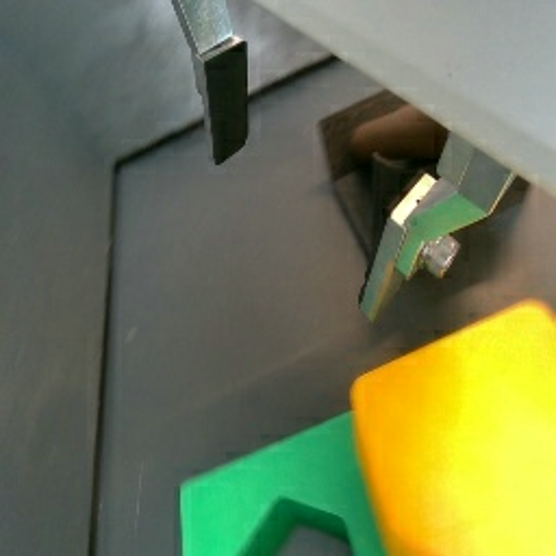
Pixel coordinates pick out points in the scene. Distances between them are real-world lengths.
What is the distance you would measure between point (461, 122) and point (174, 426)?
21.0cm

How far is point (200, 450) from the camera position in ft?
0.693

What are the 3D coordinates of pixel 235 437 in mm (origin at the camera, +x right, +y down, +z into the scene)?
(-22, 73, 210)

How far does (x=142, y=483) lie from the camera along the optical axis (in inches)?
8.25

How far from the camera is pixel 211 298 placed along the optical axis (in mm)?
267

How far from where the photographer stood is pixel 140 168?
0.377m

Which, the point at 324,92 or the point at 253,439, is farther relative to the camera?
the point at 324,92

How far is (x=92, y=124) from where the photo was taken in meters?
0.376

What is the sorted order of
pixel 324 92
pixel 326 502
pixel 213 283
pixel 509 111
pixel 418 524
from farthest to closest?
pixel 324 92
pixel 213 283
pixel 326 502
pixel 418 524
pixel 509 111

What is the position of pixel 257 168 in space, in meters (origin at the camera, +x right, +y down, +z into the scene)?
(-0.014, -0.082, 0.331)

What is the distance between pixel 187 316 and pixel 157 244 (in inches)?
3.02

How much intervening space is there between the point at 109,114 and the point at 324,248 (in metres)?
0.276

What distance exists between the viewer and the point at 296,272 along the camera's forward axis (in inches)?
10.23

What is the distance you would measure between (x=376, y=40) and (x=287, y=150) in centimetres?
26.9

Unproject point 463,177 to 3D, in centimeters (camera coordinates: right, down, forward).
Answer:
(5.2, -2.1, 9.1)

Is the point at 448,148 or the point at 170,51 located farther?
the point at 170,51

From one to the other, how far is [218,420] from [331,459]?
0.315 feet

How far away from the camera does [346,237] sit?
0.870 feet

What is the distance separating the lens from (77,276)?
0.903 feet

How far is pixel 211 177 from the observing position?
1.115 ft

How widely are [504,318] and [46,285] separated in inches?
11.25

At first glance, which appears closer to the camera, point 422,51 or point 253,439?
point 422,51

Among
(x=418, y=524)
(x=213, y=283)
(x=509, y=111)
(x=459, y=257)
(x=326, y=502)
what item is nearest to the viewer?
(x=509, y=111)
